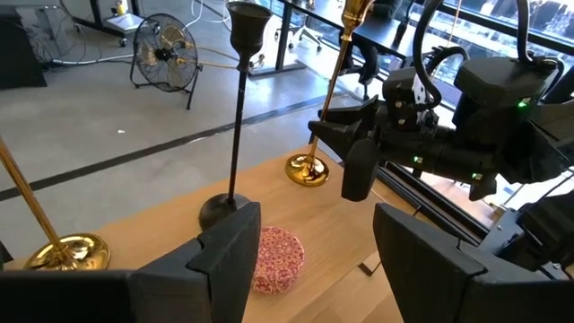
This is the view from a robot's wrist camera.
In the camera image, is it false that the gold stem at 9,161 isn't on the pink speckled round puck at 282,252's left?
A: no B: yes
B
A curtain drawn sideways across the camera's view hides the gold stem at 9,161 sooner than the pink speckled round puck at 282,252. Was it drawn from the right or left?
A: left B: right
A
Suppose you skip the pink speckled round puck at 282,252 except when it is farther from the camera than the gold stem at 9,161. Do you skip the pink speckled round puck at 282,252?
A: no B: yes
A
